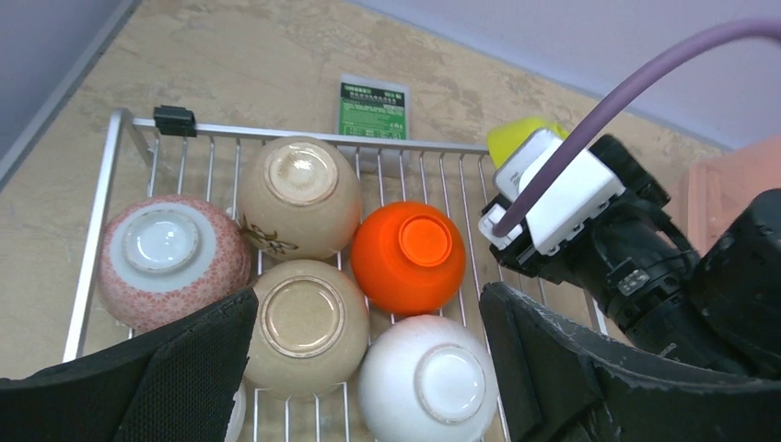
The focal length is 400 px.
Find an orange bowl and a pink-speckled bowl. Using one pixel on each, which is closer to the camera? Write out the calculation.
Orange bowl: at (408, 260), depth ≈ 32.4 cm
Pink-speckled bowl: at (174, 252), depth ≈ 27.5 cm
Depths: 27.5 < 32.4
Closer to the camera: pink-speckled bowl
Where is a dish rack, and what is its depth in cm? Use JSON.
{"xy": [193, 163], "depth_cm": 40.9}
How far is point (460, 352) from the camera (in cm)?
29.6
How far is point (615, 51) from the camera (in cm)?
57.1
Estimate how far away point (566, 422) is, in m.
0.082
